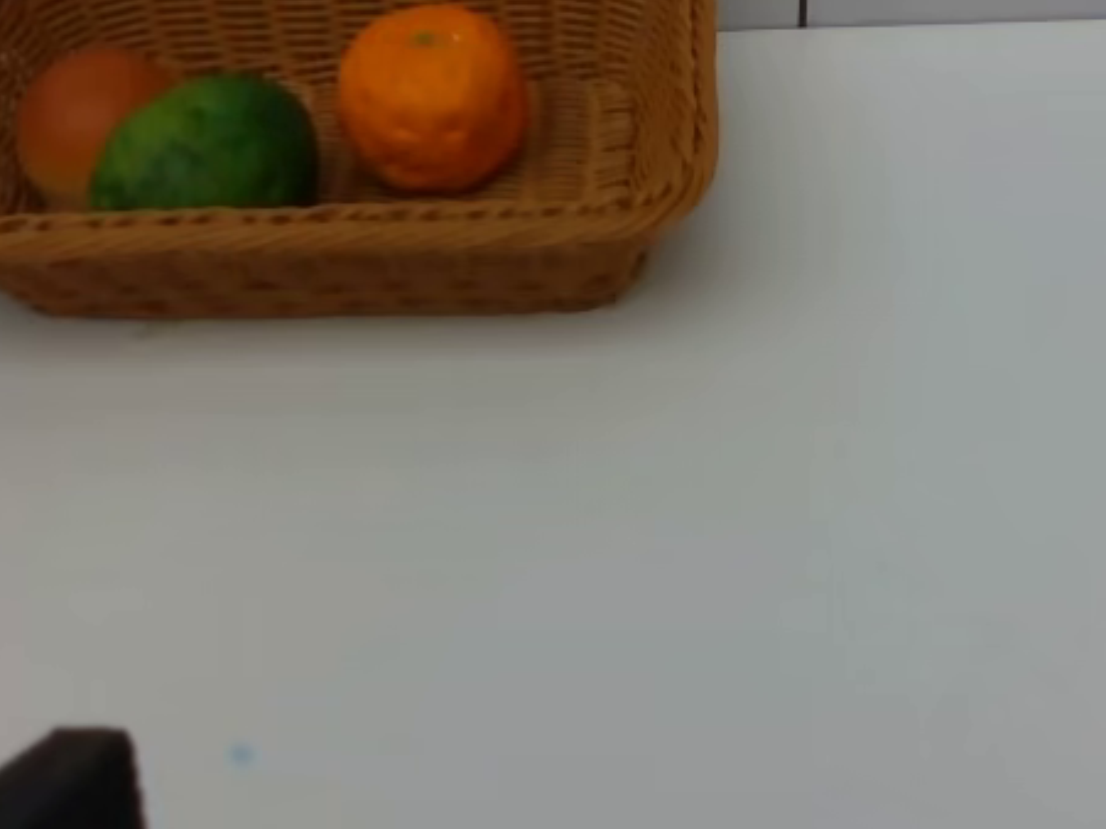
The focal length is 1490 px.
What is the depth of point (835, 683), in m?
0.437
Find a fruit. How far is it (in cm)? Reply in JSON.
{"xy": [435, 96], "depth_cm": 55.2}
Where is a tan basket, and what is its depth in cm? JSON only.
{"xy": [602, 3], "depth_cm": 62.6}
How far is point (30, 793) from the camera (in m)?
0.099
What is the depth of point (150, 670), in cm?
44.9
